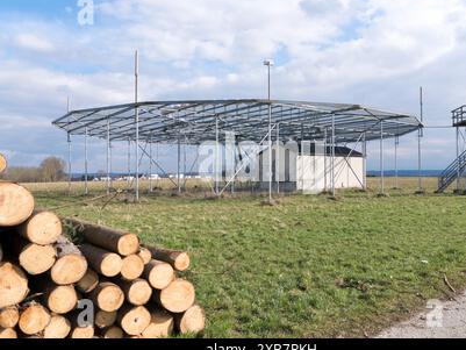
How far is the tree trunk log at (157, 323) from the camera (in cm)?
460.9
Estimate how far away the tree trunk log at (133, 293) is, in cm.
447.3
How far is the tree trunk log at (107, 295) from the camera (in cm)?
432.4
